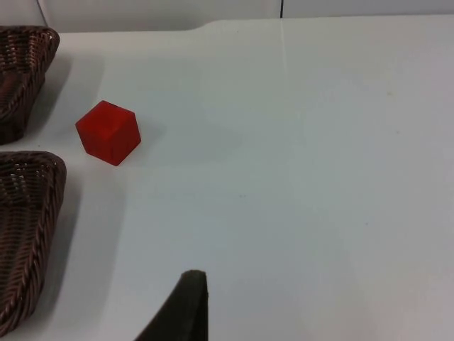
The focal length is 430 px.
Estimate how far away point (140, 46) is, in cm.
68.8
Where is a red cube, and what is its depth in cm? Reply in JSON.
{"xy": [108, 132], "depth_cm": 49.5}
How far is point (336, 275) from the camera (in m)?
0.422
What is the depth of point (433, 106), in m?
0.576
